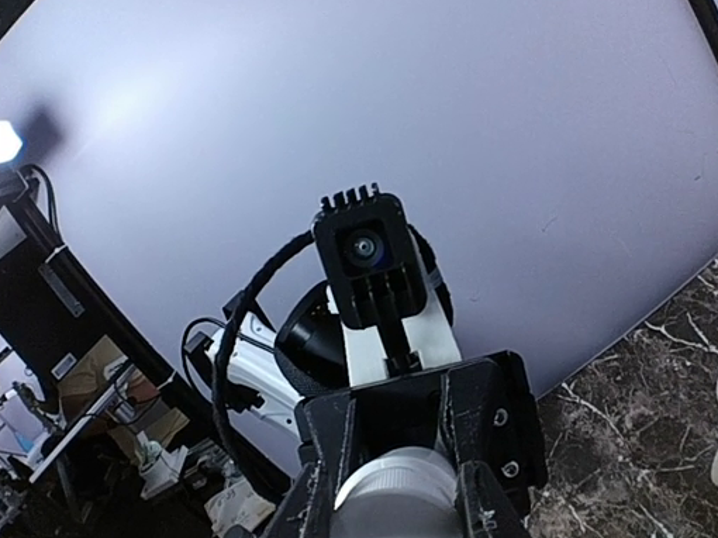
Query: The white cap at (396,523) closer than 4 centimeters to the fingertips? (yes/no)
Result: yes
